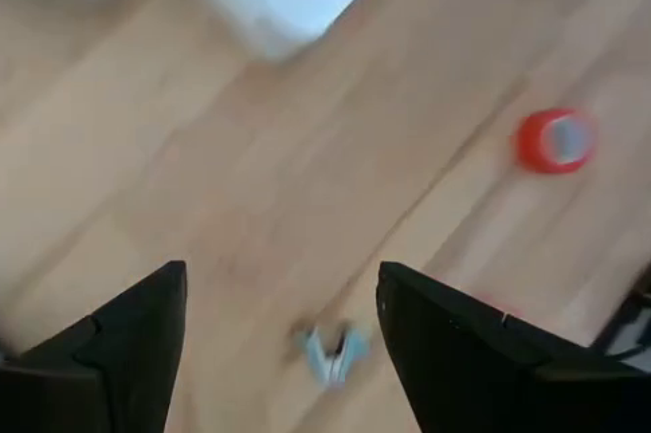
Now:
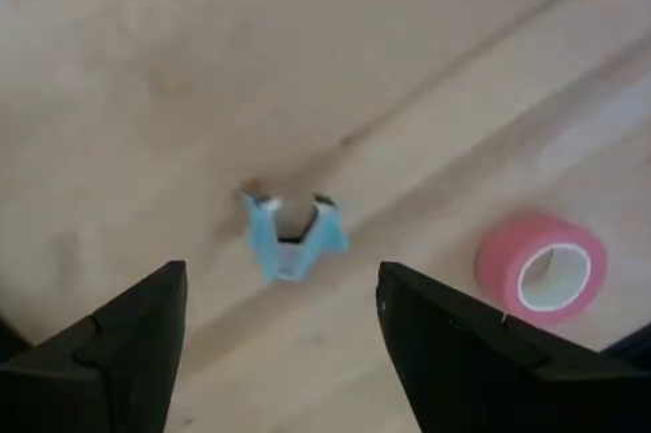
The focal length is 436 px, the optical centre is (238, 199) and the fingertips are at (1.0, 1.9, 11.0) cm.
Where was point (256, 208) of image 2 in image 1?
[306, 338]
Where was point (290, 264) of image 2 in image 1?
[334, 373]
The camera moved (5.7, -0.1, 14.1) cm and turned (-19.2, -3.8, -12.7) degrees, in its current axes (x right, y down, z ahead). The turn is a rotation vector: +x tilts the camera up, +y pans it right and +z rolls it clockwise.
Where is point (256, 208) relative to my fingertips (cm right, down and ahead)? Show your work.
Same point in image 1: (306, 338)
Lens distortion: small
With the camera's turn undone = (306, 338) rotated by (19.2, 3.8, 12.7) degrees = (316, 203)
Parallax in x = 316 - 256 = 60 px
Pixels from centre = 316 - 238 = 78 px
Depth = (focal length * move right - pixels from centre * move ahead) / parallax = (436 * 5.7 - 78 * 14.1) / 60 = (2485.2 - 1099.8) / 60 = 1385.4 / 60 = 23.1 cm
Right of the camera = (x - centre x) * depth / focal length = (256 - 238) * 23.1 / 436 = 1.0 cm
Down from the camera = (y - centre y) * depth / focal length = (208 - 199) * 23.1 / 436 = 0.5 cm
Offset = (right, down, depth) - fingertips = (1.0, 0.5, 23.1) - (1.0, 1.9, 11.0) = (0.0, -1.4, 12.1) cm
Is that point where the fingertips would close? no
